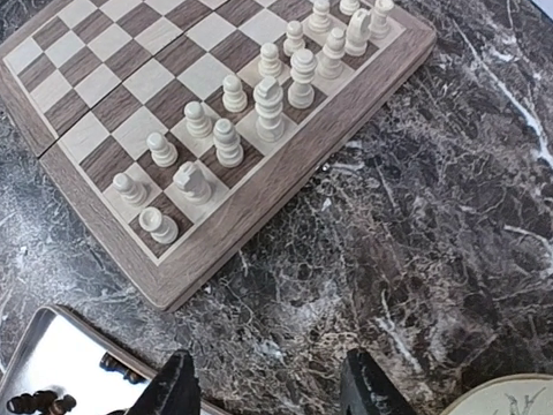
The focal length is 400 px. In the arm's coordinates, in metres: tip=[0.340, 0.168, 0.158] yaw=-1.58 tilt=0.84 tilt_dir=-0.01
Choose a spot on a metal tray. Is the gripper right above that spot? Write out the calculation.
Metal tray: at (60, 352)
Where the gripper would land: (270, 343)
Gap right in the image ≈ -0.145 m
Gap up in the image ≈ -0.017 m
Image right, in the arm's axes = (cos(yaw), sin(yaw)) = (cos(-1.58), sin(-1.58)) = (-0.009, -1.000)
Image up, in the arm's axes = (-sin(yaw), cos(yaw)) = (1.000, -0.009)
Move = gap right × image right + gap up × image up = -0.145 × (-0.009, -1.000) + (-0.017) × (1.000, -0.009) = (-0.016, 0.145) m
New position = tip + move = (0.340, 0.168) + (-0.016, 0.145) = (0.324, 0.313) m
Distance to move = √((-0.016)² + 0.145²) = 0.146 m
Lined up (within 0.02 m)? 0.146 ≥ 0.02, so no
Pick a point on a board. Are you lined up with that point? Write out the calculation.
Board: at (144, 37)
Where the gripper would land: (270, 343)
Gap right in the image ≈ -0.099 m
Gap up in the image ≈ 0.218 m
Image right, in the arm's axes = (cos(yaw), sin(yaw)) = (cos(-1.58), sin(-1.58)) = (-0.009, -1.000)
Image up, in the arm's axes = (-sin(yaw), cos(yaw)) = (1.000, -0.009)
Move = gap right × image right + gap up × image up = -0.099 × (-0.009, -1.000) + 0.218 × (1.000, -0.009) = (0.219, 0.097) m
New position = tip + move = (0.340, 0.168) + (0.219, 0.097) = (0.559, 0.265) m
Distance to move = √(0.219² + 0.097²) = 0.240 m
Lined up (within 0.02 m)? 0.240 ≥ 0.02, so no
